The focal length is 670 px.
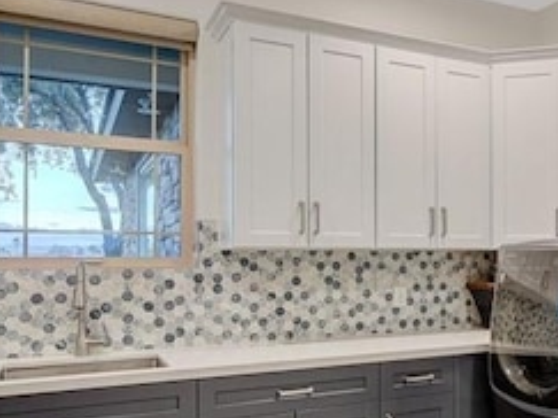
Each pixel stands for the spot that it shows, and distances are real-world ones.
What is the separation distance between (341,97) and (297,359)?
50.7 inches

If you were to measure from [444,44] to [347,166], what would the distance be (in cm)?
85

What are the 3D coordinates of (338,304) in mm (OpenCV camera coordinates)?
(332, 507, 3552)

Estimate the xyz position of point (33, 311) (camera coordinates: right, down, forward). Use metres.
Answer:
(-0.99, 0.44, 3.12)

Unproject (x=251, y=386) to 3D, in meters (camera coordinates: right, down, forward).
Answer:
(-0.09, 0.71, 2.73)

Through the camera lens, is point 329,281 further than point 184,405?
Yes

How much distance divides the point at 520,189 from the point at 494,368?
104 centimetres

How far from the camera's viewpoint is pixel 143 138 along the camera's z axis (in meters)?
3.45

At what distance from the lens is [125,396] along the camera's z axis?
8.50 ft

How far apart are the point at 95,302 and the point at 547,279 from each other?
198 centimetres

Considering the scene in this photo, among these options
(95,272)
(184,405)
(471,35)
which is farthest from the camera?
(471,35)

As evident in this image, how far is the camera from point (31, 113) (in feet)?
10.9

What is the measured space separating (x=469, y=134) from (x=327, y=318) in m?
1.24

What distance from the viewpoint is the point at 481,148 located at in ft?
11.5

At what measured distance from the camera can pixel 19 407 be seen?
8.17 ft

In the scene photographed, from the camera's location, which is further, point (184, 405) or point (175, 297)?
point (175, 297)

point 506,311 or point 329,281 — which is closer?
point 506,311

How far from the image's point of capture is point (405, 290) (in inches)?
145

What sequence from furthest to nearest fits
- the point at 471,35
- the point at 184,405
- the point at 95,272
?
the point at 471,35, the point at 95,272, the point at 184,405

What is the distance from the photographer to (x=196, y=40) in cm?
346

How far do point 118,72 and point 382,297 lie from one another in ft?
5.59

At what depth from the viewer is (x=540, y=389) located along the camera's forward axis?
2641 mm

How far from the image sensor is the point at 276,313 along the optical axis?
3.44 metres
